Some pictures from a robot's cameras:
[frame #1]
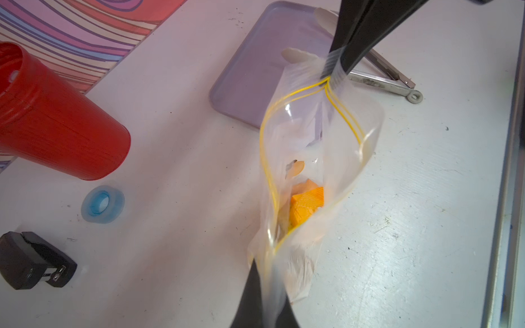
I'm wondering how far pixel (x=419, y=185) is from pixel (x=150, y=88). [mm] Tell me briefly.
Looks like 493 millimeters.
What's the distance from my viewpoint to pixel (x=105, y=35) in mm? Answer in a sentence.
That's 407 millimeters.
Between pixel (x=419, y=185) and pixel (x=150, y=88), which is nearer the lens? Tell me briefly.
Closer: pixel (x=419, y=185)
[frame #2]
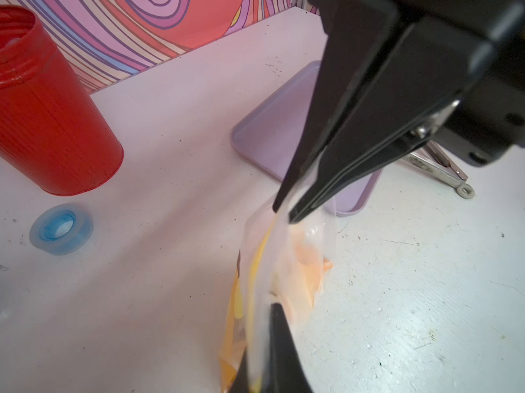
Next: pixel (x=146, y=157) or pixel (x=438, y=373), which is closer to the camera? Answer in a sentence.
The nearer one is pixel (x=438, y=373).
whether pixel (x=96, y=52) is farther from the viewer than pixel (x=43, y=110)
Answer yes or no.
yes
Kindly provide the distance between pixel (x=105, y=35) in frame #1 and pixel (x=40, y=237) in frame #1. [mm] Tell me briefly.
roughly 387 millimeters
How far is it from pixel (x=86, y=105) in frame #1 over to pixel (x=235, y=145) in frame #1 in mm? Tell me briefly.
Close to 213 millimeters.
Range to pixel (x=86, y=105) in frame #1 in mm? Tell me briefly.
Depth: 262 millimeters.
